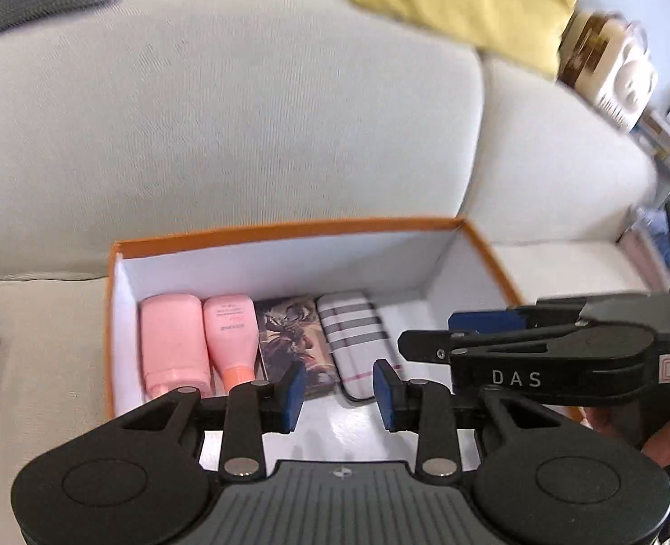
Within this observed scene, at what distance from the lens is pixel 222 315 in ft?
0.892

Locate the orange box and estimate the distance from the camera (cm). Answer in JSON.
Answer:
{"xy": [291, 227], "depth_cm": 26.5}

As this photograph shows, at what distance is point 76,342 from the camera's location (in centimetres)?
25.6

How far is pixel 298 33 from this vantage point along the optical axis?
0.964 ft

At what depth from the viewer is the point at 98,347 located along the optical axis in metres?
0.261

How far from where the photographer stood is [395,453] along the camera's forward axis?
0.854 ft

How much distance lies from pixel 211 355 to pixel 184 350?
0.112ft

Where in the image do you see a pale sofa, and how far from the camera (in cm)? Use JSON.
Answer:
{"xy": [249, 121], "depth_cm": 32.3}

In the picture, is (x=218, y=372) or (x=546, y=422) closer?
(x=546, y=422)

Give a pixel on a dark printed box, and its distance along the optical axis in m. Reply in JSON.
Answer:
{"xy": [294, 343], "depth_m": 0.289}

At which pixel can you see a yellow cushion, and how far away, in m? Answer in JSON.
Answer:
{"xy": [467, 13], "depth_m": 0.326}

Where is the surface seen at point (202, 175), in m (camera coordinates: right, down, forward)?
(-0.144, -0.106, 0.335)

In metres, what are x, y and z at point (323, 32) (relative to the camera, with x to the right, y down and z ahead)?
(-0.014, -0.264, 0.302)

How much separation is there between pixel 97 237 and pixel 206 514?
38.9 centimetres

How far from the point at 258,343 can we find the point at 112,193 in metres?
0.237

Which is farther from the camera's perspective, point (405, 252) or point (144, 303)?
point (405, 252)

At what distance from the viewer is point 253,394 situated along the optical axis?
9.1cm

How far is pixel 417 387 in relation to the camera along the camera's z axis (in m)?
0.099

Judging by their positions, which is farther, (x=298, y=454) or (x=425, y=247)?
(x=425, y=247)

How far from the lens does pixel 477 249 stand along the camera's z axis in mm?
295

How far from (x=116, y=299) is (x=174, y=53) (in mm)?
251

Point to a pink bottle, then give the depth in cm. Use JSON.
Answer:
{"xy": [173, 343], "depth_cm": 23.6}
